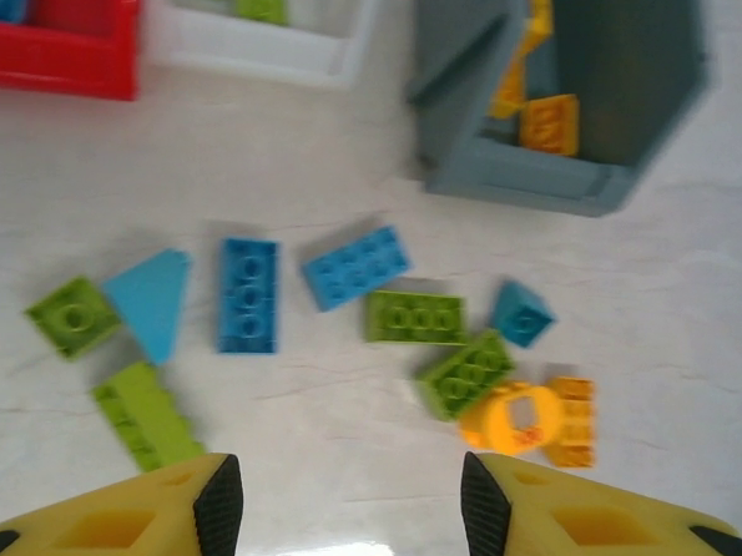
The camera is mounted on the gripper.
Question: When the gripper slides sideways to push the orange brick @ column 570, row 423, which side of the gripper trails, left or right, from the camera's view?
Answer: Left.

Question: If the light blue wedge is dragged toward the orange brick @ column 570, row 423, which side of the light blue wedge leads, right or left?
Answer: Right.

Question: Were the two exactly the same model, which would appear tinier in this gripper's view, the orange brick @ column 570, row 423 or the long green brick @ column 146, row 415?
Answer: The orange brick.

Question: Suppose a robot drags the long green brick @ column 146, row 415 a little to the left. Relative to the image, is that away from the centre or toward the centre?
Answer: Away from the centre.

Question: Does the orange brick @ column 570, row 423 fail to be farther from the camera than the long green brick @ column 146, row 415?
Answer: No.

